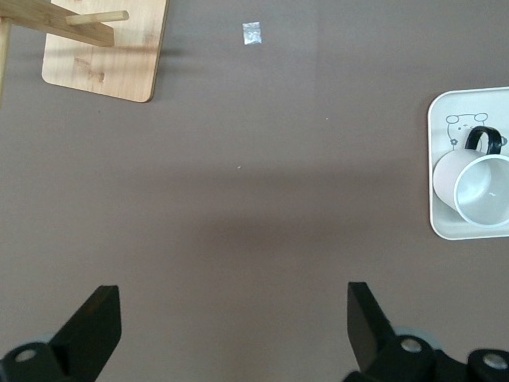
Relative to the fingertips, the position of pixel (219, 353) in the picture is lower.
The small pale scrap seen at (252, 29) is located 436 mm from the end effector's fingertips.
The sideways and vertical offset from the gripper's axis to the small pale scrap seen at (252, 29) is 2 mm to the left and 191 mm up.
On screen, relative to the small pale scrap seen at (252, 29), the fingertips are lower.
